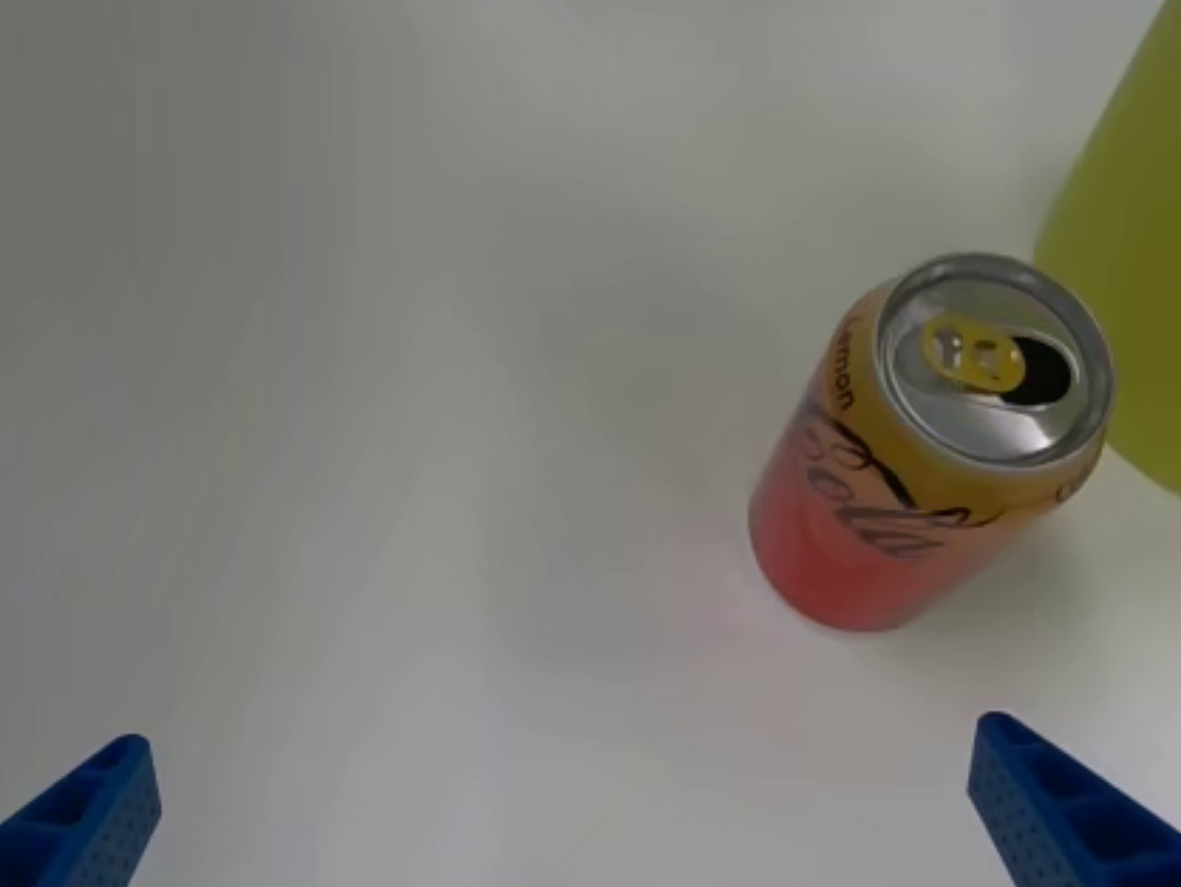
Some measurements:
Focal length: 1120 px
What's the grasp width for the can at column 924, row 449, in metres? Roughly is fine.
approx. 0.07 m

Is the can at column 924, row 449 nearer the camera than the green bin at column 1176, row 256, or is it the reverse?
the can

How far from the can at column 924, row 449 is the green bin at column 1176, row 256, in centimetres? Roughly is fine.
approx. 12 cm

